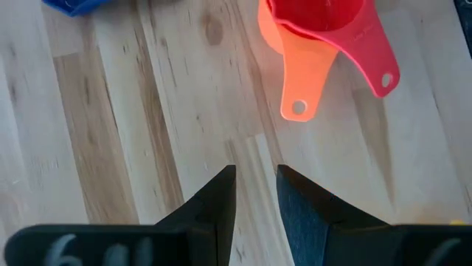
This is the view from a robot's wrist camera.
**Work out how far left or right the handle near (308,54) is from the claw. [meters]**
right: 0.04

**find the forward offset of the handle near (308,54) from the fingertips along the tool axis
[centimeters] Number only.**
9

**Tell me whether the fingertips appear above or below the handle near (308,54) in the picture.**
below

